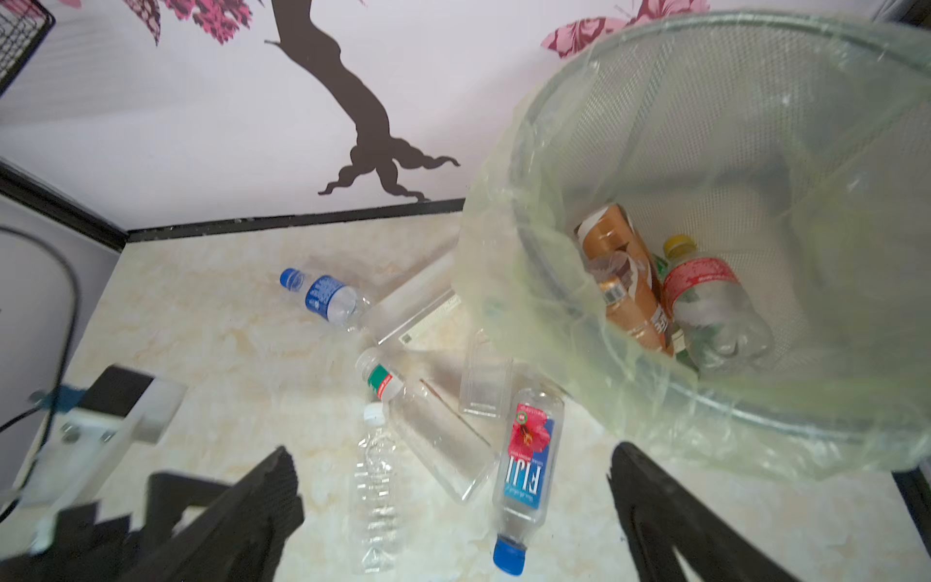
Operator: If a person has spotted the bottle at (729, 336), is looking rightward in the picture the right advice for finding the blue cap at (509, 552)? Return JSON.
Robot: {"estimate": "no"}
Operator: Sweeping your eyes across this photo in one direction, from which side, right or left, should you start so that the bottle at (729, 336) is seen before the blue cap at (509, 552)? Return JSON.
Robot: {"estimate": "right"}
